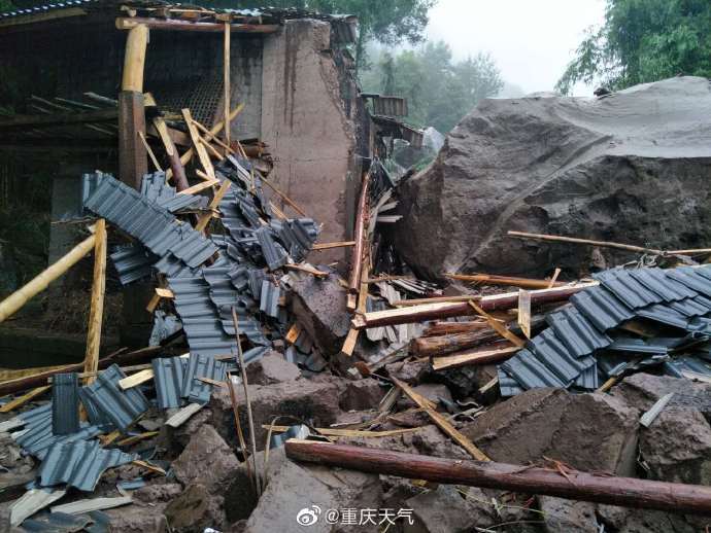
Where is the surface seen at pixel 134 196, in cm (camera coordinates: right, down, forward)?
(-273, -87, 603)

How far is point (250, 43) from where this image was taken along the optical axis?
873cm

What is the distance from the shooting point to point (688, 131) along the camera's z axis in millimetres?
7496

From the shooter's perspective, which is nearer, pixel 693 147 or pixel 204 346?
pixel 204 346

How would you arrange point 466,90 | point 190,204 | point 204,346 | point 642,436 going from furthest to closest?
point 466,90
point 190,204
point 204,346
point 642,436

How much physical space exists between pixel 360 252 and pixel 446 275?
1435 millimetres

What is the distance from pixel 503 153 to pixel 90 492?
7.49 metres

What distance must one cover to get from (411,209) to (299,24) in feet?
12.4

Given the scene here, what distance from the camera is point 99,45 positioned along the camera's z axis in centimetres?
955

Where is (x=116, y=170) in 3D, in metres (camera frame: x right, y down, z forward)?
(-4.59, -1.85, 9.38)

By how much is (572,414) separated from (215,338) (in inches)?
145

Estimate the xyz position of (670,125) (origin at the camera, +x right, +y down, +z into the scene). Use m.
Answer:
(5.02, -2.26, 7.77)

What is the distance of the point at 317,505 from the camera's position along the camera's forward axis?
2953 millimetres

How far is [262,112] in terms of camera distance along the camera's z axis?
8.77m

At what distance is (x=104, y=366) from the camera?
233 inches

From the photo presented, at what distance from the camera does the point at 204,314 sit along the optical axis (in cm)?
554

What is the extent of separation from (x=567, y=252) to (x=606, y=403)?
14.5 feet

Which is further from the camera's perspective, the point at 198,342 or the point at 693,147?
the point at 693,147

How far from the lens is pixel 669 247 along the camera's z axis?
22.7 feet

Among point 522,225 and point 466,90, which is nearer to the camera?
point 522,225

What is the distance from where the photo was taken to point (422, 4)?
73.3 ft

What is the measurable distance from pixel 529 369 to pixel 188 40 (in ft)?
27.7

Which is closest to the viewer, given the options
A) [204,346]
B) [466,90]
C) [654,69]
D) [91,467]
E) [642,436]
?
[642,436]
